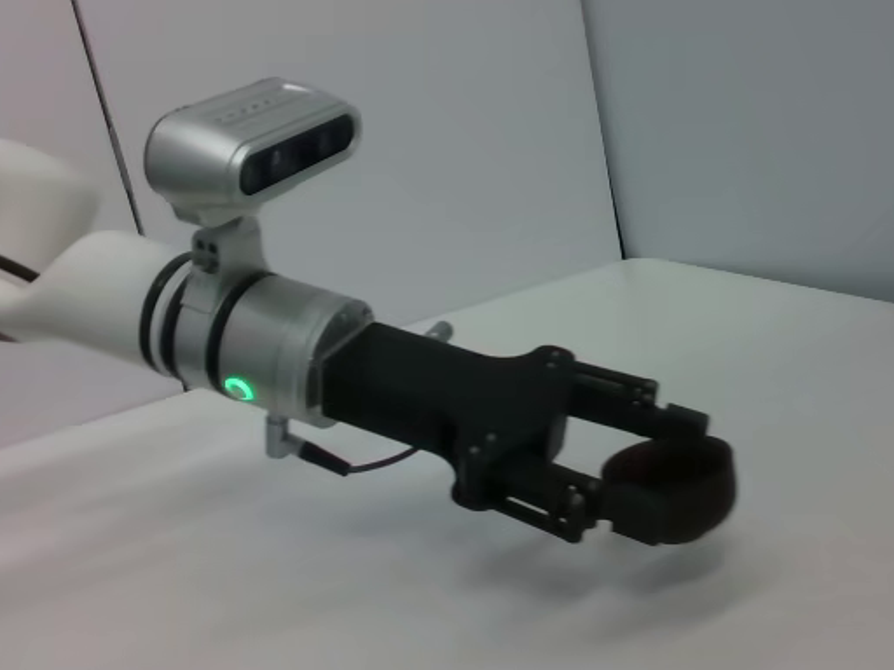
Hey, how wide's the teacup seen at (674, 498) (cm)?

5.3 cm.

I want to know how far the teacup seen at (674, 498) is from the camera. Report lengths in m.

0.380 m.

